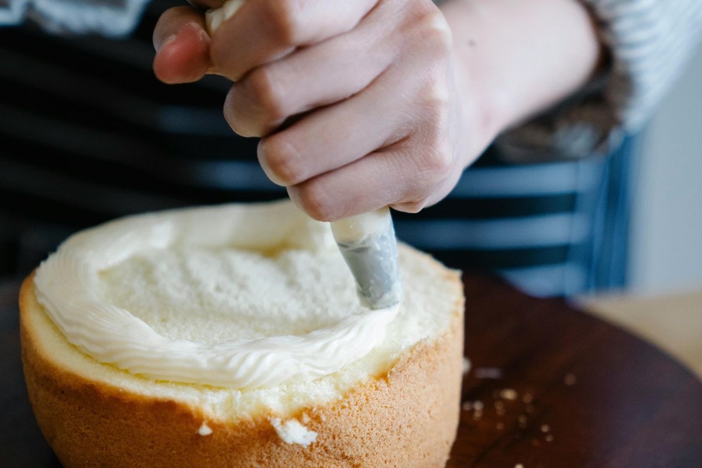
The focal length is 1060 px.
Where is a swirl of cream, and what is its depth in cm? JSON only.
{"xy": [186, 355], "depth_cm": 34.3}
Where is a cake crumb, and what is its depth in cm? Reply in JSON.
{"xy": [293, 432], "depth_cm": 34.0}
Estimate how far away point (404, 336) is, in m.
0.37
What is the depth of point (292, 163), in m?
0.31
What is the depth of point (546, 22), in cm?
46.8
